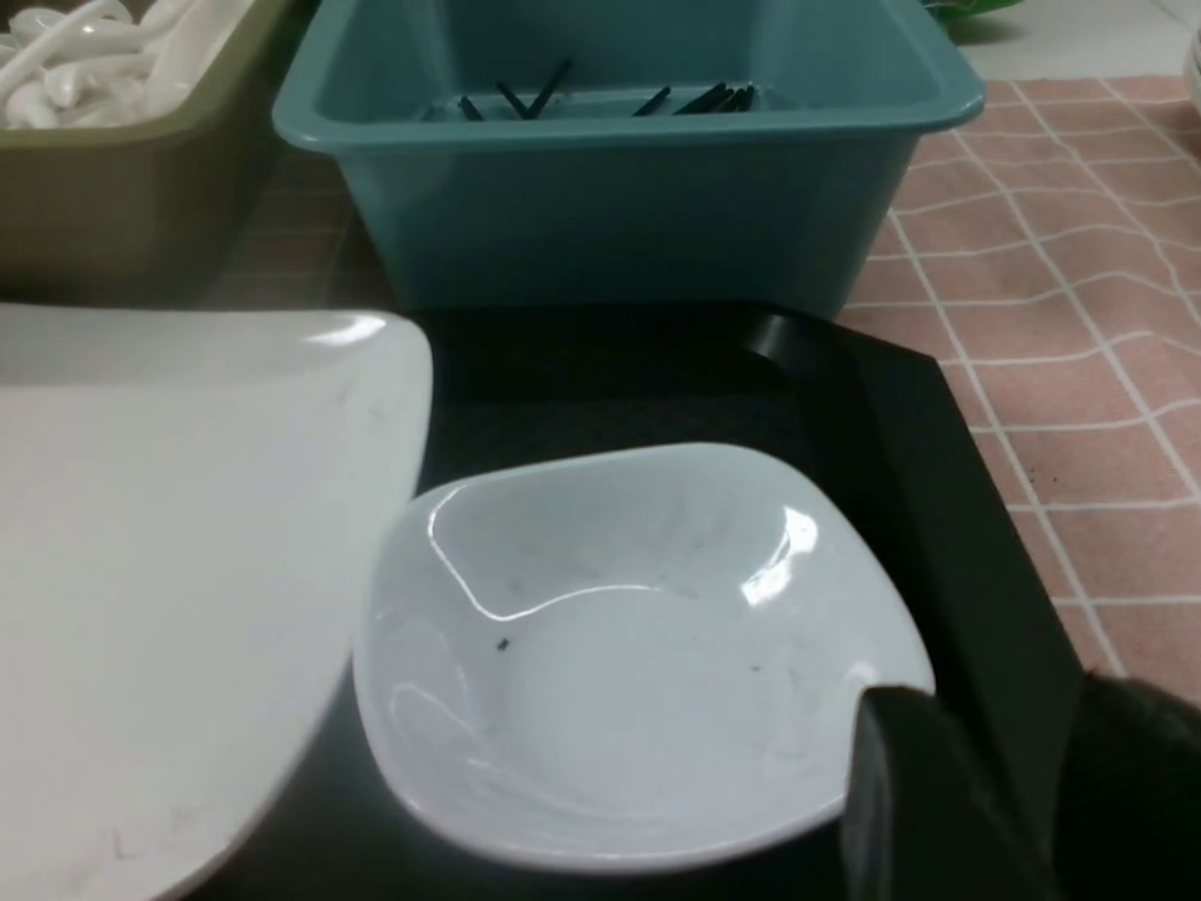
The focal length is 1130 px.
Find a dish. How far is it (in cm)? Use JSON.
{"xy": [636, 627], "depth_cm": 30.9}
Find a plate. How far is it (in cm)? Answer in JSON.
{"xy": [91, 489], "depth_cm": 36.1}
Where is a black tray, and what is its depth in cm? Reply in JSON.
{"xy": [574, 379], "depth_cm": 40.5}
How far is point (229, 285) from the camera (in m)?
0.468
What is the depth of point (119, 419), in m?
0.388
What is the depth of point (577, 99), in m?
0.608
